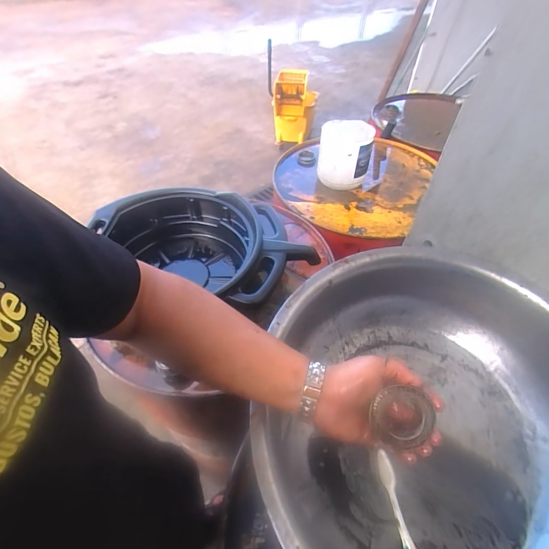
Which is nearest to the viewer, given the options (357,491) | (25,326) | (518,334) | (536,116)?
(25,326)

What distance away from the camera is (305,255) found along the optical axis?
63.2 centimetres

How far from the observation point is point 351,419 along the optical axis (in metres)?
0.344

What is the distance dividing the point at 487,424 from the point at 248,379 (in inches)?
16.77

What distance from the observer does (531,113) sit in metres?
0.392

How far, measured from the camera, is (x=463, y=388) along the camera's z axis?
547 millimetres

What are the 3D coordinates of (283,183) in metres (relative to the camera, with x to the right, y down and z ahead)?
(0.028, -0.290, 1.003)

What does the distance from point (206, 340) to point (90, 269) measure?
14.0 centimetres

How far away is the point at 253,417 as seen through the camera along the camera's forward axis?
0.397m

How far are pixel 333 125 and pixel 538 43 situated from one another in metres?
0.594

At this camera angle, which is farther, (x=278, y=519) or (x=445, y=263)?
(x=445, y=263)

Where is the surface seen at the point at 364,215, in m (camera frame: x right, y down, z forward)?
(0.260, -0.169, 0.904)

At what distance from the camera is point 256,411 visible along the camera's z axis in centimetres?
40.0

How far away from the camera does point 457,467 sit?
1.573ft

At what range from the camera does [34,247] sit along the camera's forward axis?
214mm

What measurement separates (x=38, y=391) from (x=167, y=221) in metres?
0.670

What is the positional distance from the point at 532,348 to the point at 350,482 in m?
0.360

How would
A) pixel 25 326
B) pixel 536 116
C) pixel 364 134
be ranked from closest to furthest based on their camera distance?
pixel 25 326, pixel 536 116, pixel 364 134

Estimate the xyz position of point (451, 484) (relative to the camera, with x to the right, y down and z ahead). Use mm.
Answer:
(262, 311, 465)

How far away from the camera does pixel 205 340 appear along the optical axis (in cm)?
35.3

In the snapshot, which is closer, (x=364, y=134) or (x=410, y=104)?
(x=364, y=134)

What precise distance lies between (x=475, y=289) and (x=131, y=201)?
0.715m

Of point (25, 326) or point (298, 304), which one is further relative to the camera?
point (298, 304)
